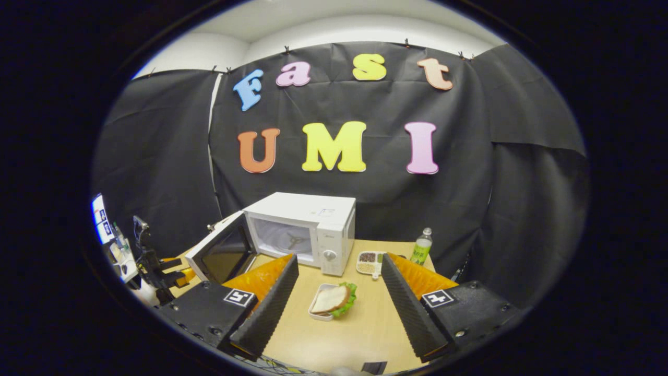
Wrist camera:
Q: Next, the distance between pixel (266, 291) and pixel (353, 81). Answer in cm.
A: 101.9 centimetres.
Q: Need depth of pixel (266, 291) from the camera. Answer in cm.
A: 8.1 centimetres.
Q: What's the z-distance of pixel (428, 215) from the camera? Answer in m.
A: 0.811 metres.
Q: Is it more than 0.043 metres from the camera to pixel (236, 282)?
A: Yes.
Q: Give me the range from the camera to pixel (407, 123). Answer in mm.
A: 728 millimetres.
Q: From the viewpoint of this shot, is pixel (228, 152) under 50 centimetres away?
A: No.
